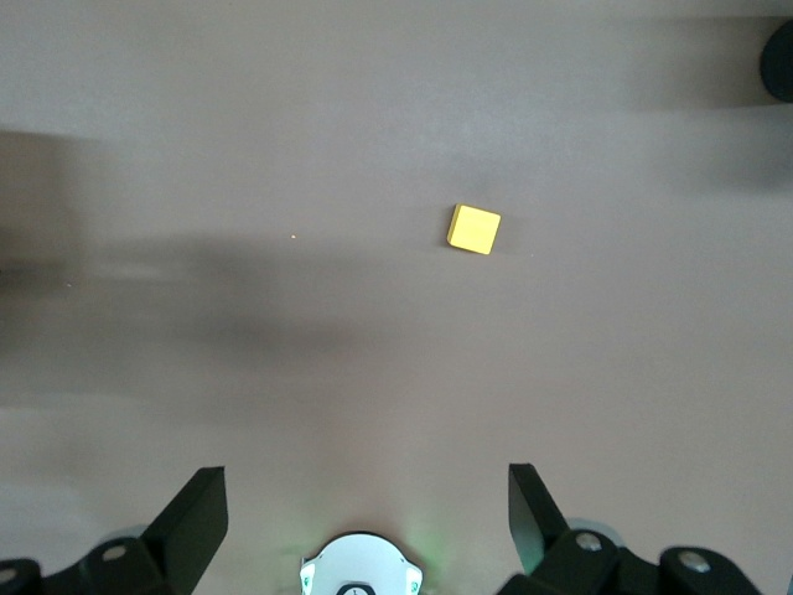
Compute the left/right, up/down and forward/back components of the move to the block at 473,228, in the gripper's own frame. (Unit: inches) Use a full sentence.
It's 4.1 in right, 3.8 in up and 16.7 in forward in the gripper's frame.

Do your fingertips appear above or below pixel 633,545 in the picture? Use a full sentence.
The fingertips appear above pixel 633,545 in the picture.

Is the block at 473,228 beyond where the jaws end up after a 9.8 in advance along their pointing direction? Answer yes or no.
yes

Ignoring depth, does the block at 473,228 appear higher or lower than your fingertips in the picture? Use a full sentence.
In the picture, the block at 473,228 appears higher than the fingertips.

